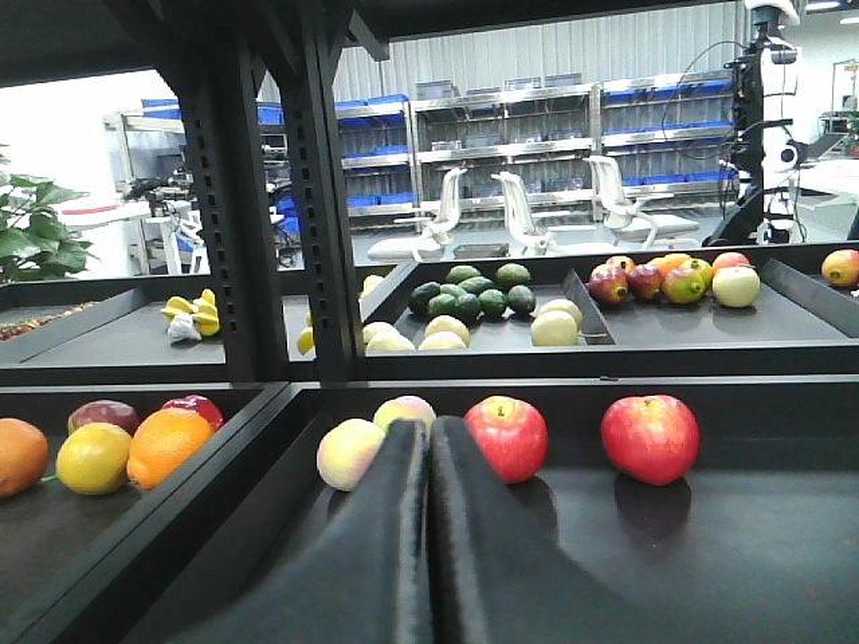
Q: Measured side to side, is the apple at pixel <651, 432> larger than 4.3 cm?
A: yep
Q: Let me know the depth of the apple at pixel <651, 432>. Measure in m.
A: 0.669 m
